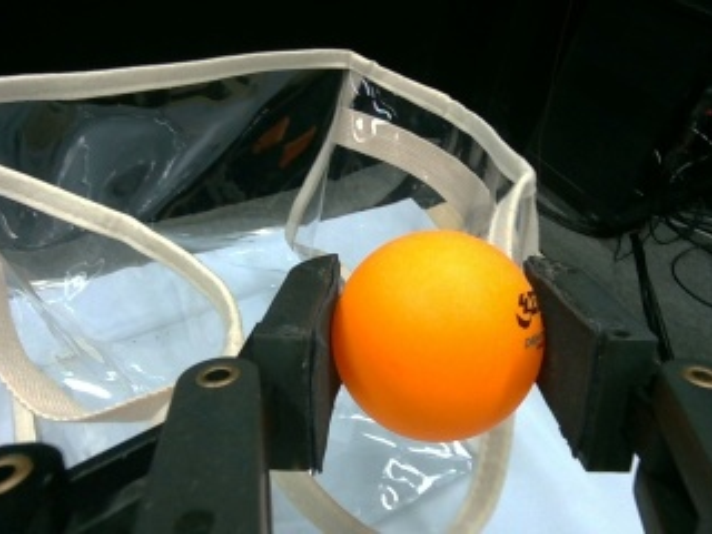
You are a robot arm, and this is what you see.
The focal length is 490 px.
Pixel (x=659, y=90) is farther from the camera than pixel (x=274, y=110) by 921 mm.
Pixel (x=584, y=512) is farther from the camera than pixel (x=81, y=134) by 52 mm.
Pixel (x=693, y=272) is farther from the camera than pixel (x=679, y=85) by 227 mm.
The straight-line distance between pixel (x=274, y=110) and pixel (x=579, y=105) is 1338 mm.
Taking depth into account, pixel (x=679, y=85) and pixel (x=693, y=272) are 578 mm apart.
